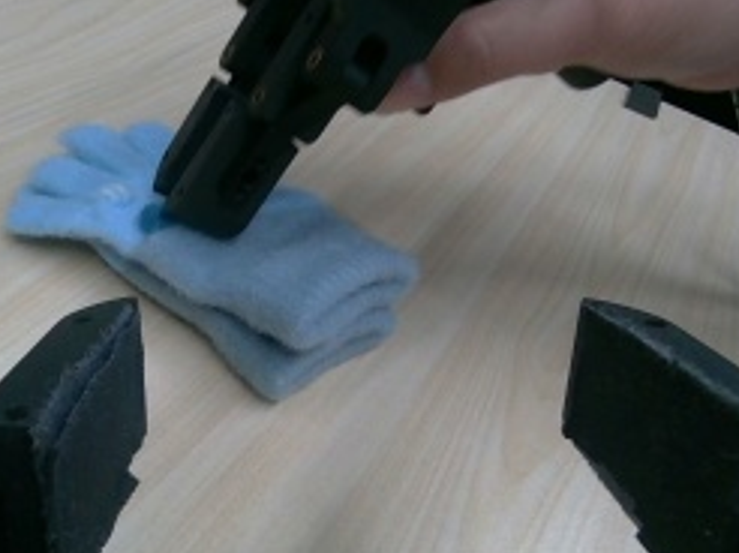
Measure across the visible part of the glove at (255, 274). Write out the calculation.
Real size ~ 12.8 cm
Edges: (63, 150), (368, 347)
Size in pixels = sqrt((368 - 63)**2 + (347 - 150)**2) = 363 px
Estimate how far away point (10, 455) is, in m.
0.066
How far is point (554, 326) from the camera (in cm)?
24.3
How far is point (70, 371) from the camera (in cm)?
7.6
